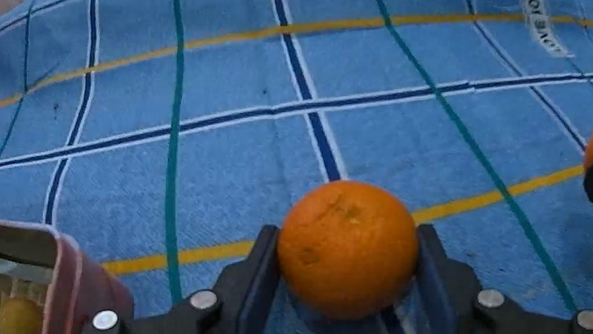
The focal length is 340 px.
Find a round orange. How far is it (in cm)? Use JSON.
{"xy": [346, 248], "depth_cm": 9.6}
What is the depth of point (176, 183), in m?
0.150
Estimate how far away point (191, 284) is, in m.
0.118
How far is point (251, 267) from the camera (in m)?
0.090
